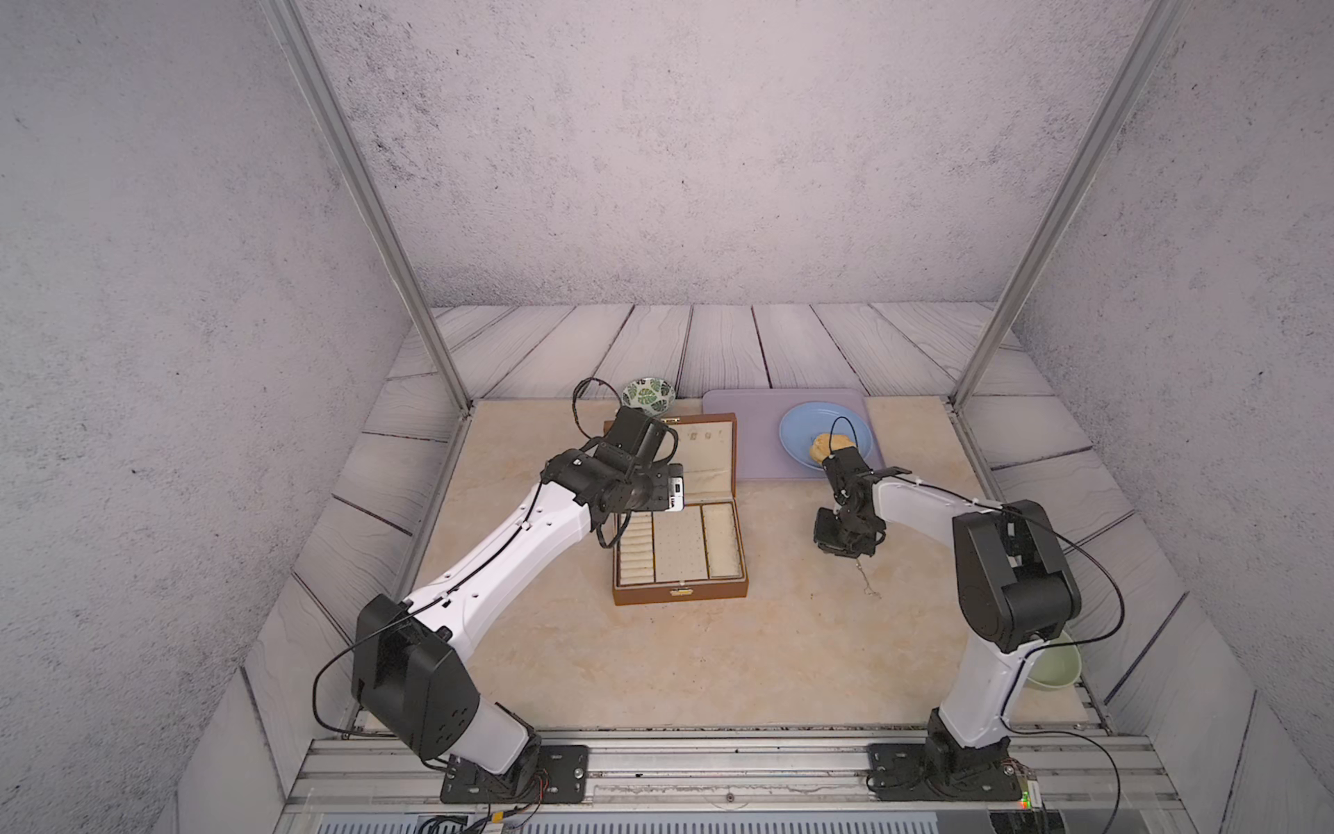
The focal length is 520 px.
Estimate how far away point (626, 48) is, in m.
0.76
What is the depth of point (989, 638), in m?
0.52
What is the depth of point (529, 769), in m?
0.66
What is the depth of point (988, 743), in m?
0.63
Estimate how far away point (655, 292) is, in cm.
105.8
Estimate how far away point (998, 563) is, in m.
0.52
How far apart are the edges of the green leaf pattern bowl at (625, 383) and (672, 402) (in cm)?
11.7
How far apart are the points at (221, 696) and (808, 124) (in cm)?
111.1
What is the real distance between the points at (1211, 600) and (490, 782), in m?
0.96
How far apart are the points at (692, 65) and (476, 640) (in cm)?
81.2
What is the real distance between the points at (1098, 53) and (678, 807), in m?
1.23
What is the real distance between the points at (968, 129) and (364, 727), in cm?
133.0
